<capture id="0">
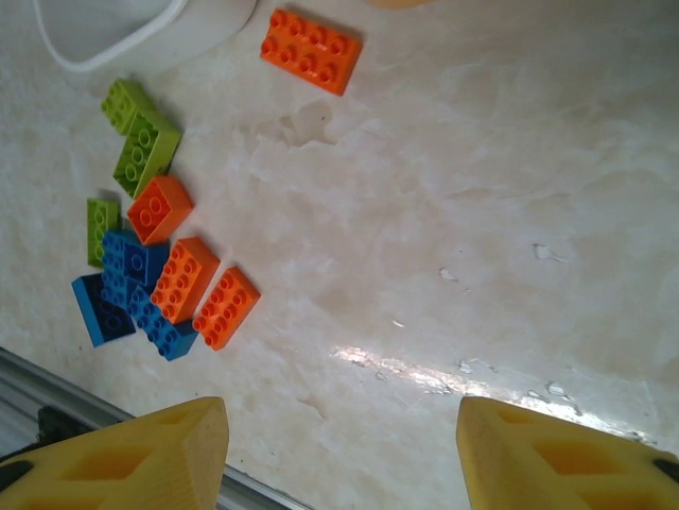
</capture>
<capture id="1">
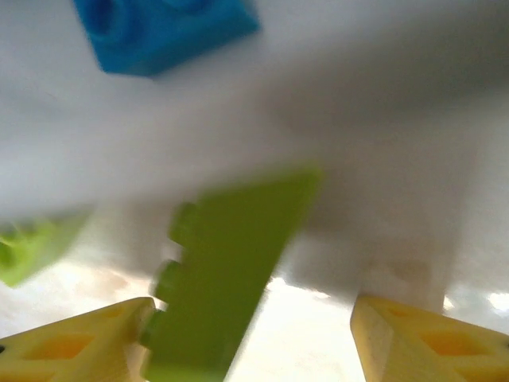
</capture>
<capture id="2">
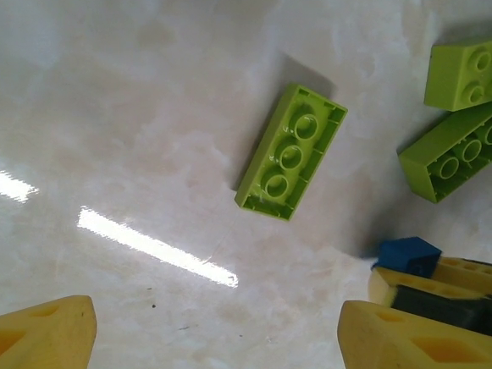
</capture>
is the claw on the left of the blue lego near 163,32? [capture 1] No
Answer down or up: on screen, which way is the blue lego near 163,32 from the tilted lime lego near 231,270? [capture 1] up
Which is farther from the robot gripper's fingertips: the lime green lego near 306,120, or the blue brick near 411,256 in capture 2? blue brick
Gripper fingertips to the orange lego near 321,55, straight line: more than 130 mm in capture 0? Yes
